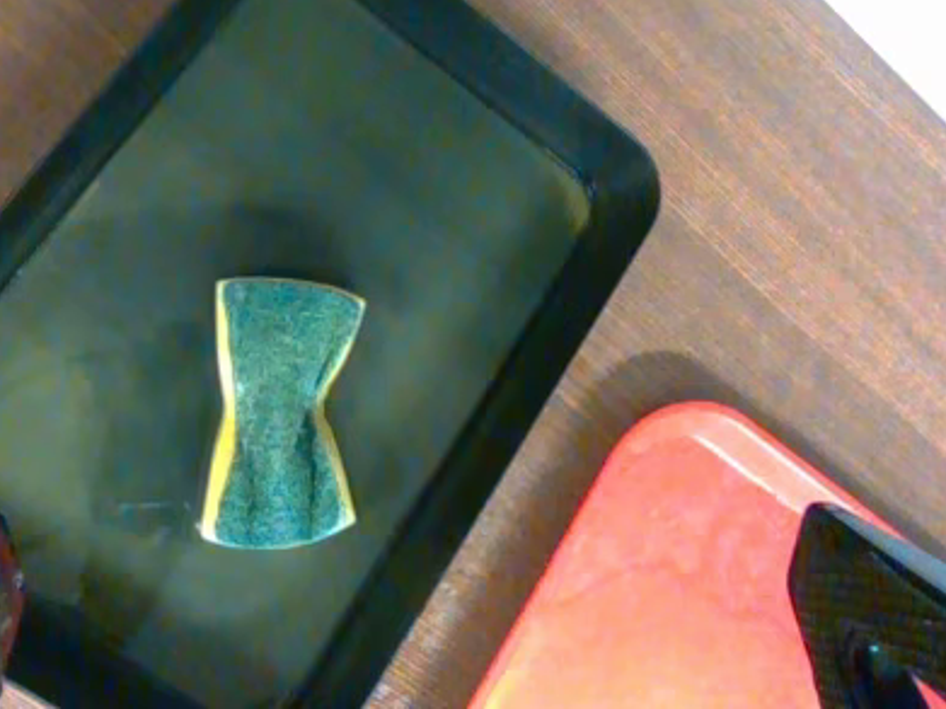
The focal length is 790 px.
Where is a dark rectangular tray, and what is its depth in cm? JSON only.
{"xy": [330, 139], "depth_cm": 31.6}
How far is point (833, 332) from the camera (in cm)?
38.1
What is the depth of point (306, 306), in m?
0.276
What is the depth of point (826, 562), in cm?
8.8
